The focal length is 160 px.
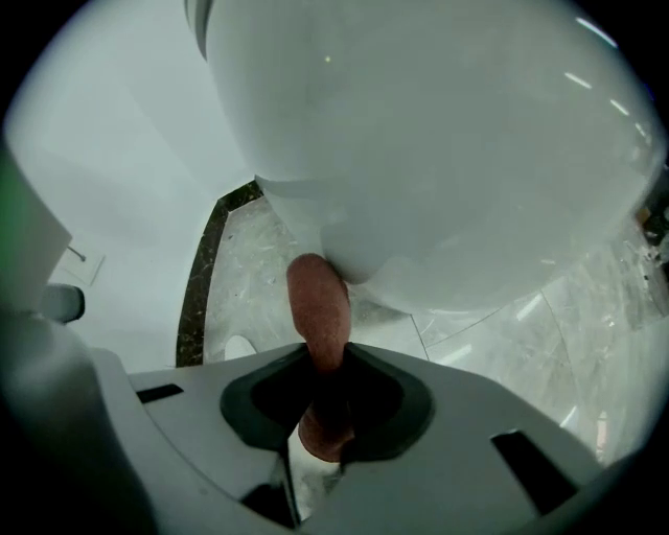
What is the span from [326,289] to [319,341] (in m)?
0.032

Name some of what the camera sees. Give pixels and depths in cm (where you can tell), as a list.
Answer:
- reddish-brown cloth wad [316,309]: 9.6 cm
- glossy white toilet bowl [439,157]

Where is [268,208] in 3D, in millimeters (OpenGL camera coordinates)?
(-298, 249, -647)

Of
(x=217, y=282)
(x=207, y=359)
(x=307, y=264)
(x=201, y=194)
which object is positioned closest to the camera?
(x=307, y=264)

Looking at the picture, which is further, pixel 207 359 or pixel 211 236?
pixel 211 236

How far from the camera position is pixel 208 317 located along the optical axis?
1.397 feet

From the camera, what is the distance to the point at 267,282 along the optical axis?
0.442 m

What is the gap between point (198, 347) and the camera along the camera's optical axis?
35.5cm

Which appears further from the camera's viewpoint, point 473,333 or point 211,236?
point 211,236

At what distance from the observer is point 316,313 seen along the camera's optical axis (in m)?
0.096

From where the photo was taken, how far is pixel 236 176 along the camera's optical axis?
60.6cm

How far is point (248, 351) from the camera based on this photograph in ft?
1.128

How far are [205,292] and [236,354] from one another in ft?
0.894

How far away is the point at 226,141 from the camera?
1.556 ft

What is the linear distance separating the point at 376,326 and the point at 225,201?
871mm

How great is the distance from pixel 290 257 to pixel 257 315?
19.1 centimetres

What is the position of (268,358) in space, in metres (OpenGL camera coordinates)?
(-0.035, -0.049, -0.071)

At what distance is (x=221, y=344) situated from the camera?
1.215 feet
